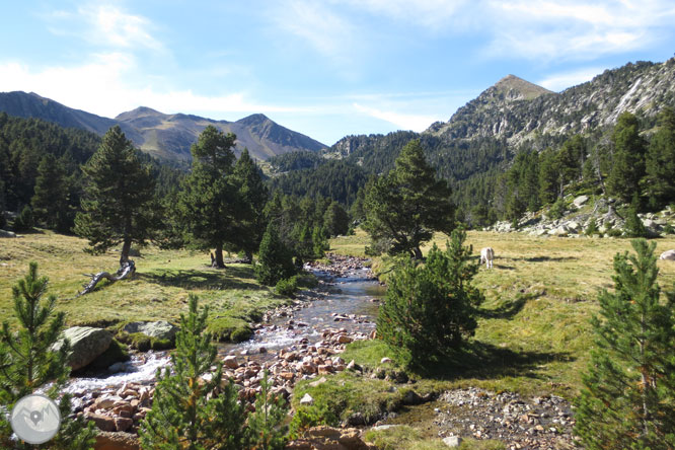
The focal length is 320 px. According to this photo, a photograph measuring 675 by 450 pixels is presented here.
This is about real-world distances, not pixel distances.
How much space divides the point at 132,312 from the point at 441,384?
2053cm

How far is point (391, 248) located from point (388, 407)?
25580 millimetres

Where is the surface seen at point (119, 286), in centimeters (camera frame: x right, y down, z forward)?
(-1883, 528, 2800)

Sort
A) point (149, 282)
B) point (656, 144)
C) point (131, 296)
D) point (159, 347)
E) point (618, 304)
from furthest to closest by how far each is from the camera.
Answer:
point (656, 144) > point (149, 282) > point (131, 296) > point (159, 347) > point (618, 304)

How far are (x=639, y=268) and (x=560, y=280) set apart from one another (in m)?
16.7

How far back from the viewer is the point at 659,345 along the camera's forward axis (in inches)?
242

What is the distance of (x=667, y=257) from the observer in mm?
25422

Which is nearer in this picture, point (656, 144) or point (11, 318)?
point (11, 318)

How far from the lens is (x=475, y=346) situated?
15.9m

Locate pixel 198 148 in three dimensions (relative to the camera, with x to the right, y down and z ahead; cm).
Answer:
(-1933, -1061, 4506)

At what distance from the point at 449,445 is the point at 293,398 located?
223 inches

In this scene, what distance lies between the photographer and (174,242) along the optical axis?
121 ft

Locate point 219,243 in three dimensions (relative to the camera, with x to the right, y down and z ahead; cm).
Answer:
(-1388, 220, 3819)

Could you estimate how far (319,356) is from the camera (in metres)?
16.3

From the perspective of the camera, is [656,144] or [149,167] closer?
[149,167]

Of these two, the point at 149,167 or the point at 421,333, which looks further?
the point at 149,167

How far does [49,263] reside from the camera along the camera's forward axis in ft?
121

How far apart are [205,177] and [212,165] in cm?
771

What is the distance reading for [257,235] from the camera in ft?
140

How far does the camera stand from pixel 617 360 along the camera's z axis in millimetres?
7332

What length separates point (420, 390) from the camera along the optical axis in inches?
476

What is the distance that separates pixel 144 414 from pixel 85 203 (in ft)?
99.7

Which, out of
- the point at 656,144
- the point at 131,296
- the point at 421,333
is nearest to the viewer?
the point at 421,333
